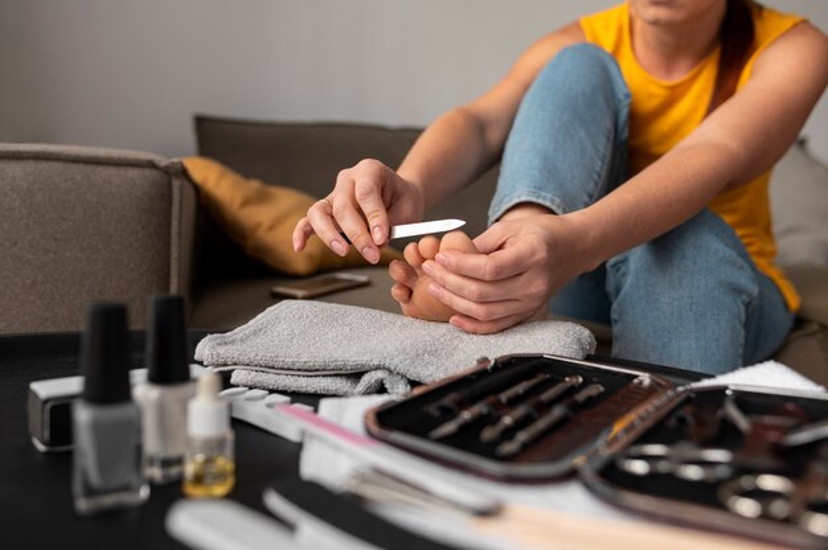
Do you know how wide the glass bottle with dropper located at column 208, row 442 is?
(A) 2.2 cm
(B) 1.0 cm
A
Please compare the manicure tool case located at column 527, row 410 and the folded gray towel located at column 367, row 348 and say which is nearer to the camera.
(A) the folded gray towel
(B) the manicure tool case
B
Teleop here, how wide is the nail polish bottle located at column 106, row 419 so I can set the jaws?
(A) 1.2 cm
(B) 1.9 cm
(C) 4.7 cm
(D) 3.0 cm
D
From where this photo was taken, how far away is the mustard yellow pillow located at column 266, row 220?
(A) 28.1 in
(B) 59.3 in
B
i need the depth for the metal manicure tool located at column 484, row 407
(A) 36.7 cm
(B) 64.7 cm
B
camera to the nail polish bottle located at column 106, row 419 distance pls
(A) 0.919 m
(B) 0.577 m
B
